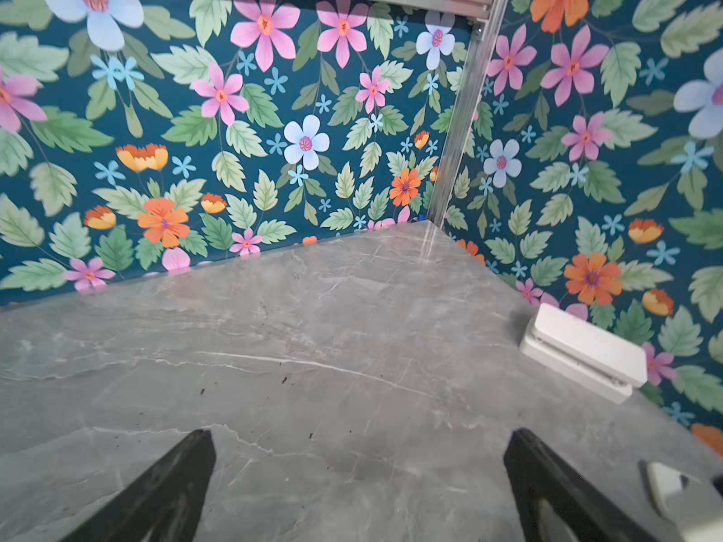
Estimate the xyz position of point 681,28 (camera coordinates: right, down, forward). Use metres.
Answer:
(0.395, -0.279, 0.377)

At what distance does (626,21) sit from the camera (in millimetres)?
418

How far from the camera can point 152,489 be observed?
6.3cm

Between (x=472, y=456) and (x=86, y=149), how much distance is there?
0.617m

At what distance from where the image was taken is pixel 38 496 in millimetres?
279

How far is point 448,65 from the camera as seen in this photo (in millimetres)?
602

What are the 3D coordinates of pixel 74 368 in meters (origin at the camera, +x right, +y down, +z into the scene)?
(-0.357, 0.114, 0.375)

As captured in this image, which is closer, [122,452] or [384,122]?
[122,452]

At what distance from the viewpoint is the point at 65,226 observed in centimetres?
44.5

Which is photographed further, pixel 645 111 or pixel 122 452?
pixel 645 111

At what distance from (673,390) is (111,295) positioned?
0.874 meters

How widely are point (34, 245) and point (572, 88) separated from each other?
2.785ft

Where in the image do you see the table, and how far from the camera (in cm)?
[321,329], 46.2 cm

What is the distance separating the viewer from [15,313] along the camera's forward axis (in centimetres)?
42.9

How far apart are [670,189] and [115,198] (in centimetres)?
79.6

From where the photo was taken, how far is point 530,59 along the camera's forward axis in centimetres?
53.4

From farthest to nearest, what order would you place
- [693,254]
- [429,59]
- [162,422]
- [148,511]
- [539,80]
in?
[429,59] → [539,80] → [693,254] → [162,422] → [148,511]

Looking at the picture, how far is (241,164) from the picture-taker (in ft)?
1.698
